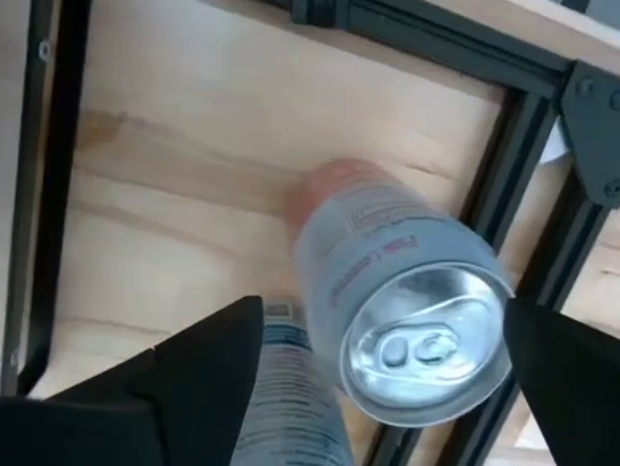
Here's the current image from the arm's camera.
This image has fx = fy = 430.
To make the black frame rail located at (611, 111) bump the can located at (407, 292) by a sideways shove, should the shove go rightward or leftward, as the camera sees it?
leftward

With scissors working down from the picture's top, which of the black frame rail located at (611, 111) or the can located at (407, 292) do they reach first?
the black frame rail

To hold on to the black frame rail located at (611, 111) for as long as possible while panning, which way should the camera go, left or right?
right

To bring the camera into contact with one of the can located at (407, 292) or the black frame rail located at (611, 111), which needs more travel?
the black frame rail

